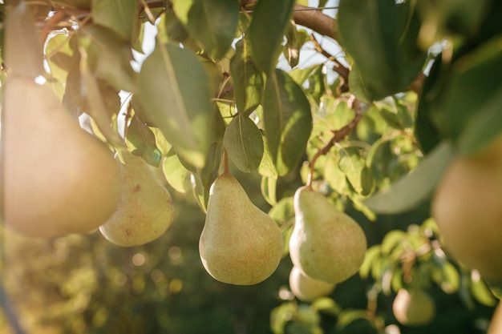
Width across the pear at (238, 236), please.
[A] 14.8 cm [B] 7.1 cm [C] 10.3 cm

[B]

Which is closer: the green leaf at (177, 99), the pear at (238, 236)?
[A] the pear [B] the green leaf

[B]

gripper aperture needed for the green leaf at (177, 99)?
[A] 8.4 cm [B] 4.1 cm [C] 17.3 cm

[B]

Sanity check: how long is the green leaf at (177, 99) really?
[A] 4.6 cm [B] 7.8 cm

[B]

